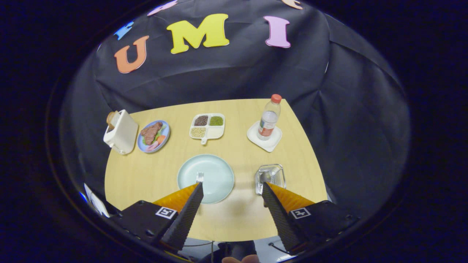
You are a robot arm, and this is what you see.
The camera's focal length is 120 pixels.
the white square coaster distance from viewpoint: 466 millimeters
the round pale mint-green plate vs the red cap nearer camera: The red cap
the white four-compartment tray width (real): 155 millimeters
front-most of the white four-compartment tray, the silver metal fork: The silver metal fork
